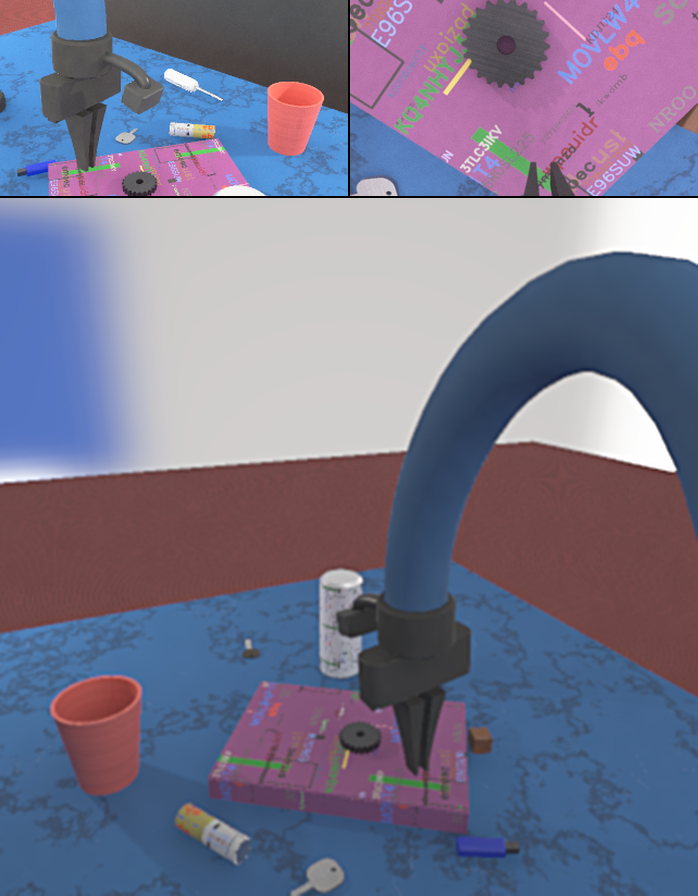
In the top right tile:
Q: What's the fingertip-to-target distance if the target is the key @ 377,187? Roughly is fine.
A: Approximately 12 cm.
